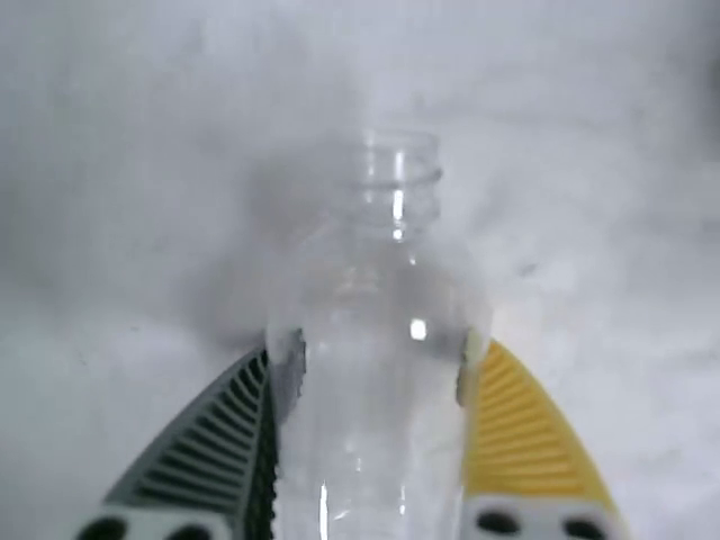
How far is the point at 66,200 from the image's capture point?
0.368 feet

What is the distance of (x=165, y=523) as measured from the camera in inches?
3.27

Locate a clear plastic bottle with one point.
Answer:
(388, 259)

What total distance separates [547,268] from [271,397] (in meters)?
0.072

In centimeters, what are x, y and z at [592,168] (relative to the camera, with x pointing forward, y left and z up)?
(11.1, -5.0, 2.2)

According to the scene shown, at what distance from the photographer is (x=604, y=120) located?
0.353ft

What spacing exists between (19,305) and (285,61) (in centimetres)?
8.5

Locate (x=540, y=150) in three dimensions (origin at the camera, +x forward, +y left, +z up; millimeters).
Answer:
(110, -38, 26)

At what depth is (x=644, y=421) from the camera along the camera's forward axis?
0.440ft

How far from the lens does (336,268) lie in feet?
0.435

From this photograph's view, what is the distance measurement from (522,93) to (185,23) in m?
0.069

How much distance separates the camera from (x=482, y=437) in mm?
107

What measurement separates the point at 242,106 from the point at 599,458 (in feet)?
0.418

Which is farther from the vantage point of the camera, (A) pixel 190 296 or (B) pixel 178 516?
(A) pixel 190 296

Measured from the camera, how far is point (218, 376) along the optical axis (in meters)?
0.126

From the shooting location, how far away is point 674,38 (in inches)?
4.03

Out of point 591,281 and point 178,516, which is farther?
point 591,281
